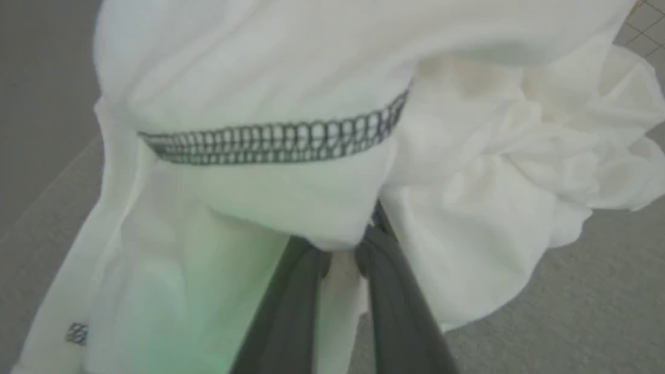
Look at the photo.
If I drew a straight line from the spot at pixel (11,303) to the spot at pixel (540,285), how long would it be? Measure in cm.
27.3 centimeters

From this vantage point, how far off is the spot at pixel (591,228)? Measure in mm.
161 millimeters

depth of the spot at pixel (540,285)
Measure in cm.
15.1 centimeters

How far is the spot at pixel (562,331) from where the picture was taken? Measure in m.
0.144 meters

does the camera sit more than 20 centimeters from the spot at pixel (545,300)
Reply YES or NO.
NO

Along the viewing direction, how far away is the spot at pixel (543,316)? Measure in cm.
14.6 centimeters

